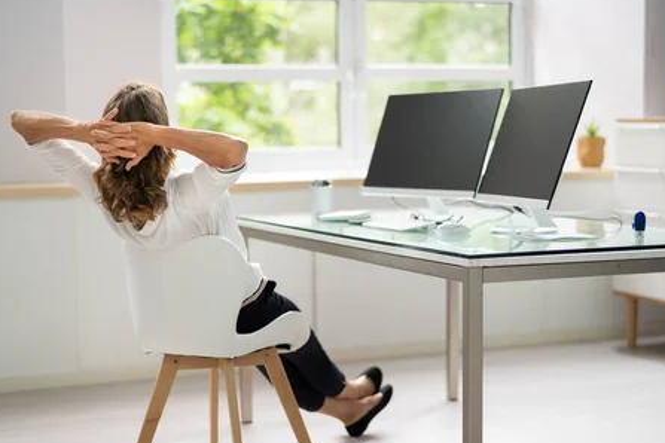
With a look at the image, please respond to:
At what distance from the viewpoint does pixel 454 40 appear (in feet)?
20.3

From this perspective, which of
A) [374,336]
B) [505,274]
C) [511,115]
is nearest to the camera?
[505,274]

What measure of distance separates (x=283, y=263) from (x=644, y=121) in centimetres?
169

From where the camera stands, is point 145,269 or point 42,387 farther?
point 42,387

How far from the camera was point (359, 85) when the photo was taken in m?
5.99

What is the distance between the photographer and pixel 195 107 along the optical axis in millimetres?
5712

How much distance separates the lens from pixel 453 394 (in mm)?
4468

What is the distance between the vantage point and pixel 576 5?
6.00 metres

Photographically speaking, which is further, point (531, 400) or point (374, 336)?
point (374, 336)

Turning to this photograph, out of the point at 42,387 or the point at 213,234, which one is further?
the point at 42,387

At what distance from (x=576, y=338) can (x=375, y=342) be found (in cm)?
101

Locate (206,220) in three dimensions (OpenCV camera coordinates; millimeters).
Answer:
(-330, -2, 3143)

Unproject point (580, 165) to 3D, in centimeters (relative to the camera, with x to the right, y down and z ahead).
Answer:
(121, -27, 582)

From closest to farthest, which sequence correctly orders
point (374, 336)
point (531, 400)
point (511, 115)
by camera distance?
point (511, 115), point (531, 400), point (374, 336)

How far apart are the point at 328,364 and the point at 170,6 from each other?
2.54m

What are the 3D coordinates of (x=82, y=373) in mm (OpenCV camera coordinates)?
(-1012, 617, 4862)

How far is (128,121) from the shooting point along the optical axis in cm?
309

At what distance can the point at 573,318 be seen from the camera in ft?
18.6

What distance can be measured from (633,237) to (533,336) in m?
2.51

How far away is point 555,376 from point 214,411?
1792 mm

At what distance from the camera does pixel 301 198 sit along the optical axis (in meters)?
5.22

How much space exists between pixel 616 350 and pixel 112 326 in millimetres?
2251

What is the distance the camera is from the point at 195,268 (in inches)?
120
